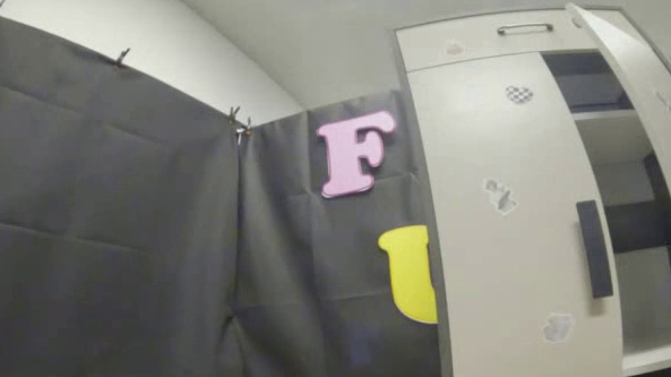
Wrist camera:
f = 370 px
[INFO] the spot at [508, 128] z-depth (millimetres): 550
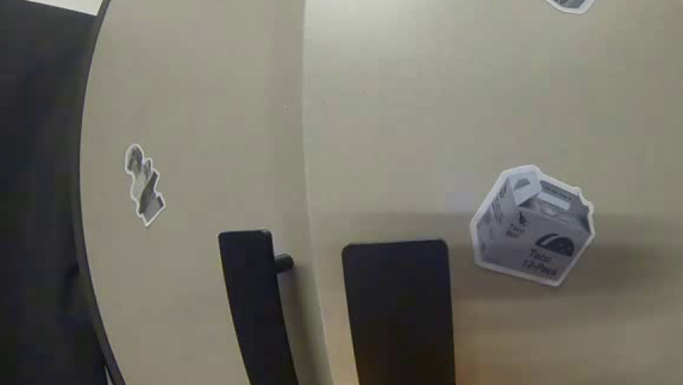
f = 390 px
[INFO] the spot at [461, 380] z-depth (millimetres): 143
